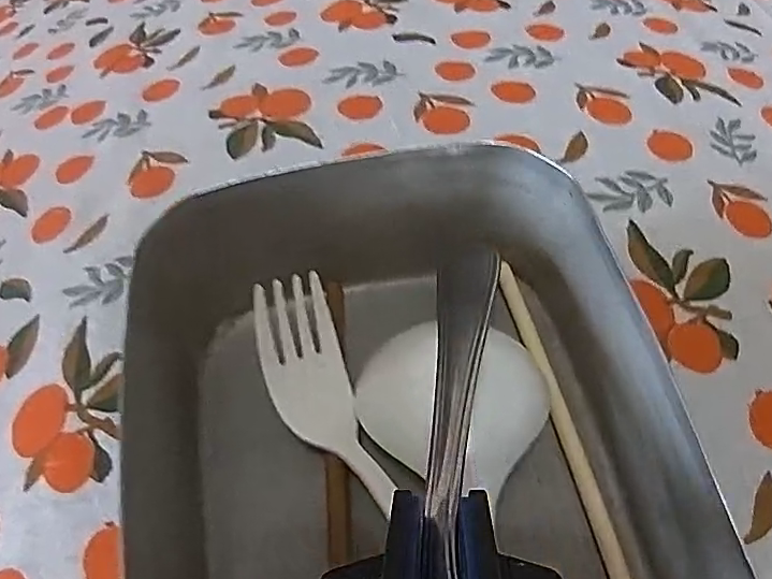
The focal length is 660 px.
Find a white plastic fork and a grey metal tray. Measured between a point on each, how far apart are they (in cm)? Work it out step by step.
White plastic fork: at (304, 359), depth ≈ 18.5 cm
Grey metal tray: at (615, 284), depth ≈ 16.1 cm
Offset across the image ≈ 8.5 cm
Depth offset = 18.5 - 16.1 = 2.4 cm
Straight-line distance = sqrt(offset across the image^2 + depth offset^2) = sqrt(8.5^2 + 2.4^2) = 8.8 cm
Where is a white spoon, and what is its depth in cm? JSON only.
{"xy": [497, 402], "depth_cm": 18.1}
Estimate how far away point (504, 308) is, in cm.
21.5
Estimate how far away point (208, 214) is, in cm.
17.7
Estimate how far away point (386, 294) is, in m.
0.218
